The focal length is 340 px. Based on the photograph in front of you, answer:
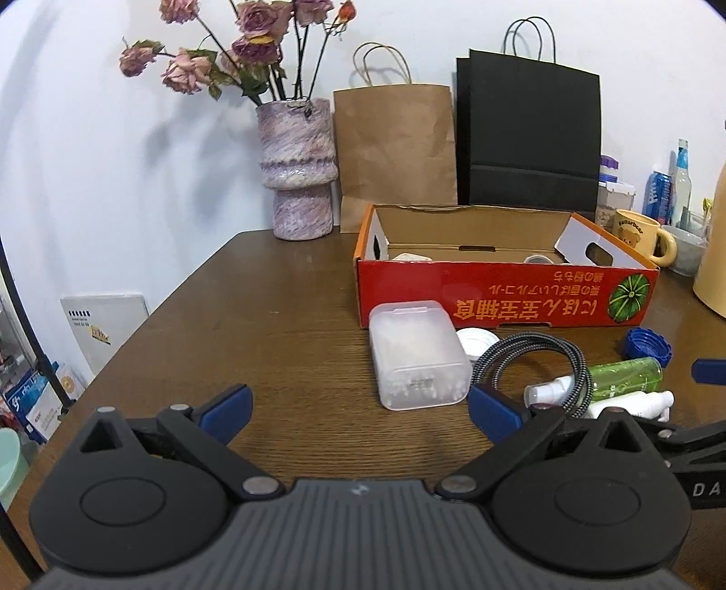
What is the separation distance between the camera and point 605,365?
20.9 cm

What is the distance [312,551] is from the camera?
4.2 centimetres

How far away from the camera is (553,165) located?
483 mm

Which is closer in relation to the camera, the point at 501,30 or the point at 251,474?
the point at 251,474

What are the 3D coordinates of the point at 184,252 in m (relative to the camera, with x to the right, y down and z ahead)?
(-0.425, -0.122, 0.732)

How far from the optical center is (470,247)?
514 mm

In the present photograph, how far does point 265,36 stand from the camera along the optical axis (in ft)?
1.112

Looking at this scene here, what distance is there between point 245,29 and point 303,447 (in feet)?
1.613

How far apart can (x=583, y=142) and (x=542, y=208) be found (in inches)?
6.01

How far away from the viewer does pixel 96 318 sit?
0.836m

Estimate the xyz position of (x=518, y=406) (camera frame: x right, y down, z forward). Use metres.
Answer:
(0.055, 0.036, 0.105)

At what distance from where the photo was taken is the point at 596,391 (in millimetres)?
190

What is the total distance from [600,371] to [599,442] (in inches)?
7.13

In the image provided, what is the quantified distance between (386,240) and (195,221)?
18.31 inches

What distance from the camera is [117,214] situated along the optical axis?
27.09 inches

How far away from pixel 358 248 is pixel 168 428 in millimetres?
255

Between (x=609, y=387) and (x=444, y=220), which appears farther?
(x=444, y=220)

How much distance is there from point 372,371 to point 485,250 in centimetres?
33.0

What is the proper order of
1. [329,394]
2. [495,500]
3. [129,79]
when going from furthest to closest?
1. [129,79]
2. [329,394]
3. [495,500]

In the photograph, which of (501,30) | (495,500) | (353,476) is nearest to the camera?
(495,500)

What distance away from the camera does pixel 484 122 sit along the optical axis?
1.529 feet

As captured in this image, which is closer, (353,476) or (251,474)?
(251,474)

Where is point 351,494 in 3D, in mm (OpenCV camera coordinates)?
(-2, 36, 57)
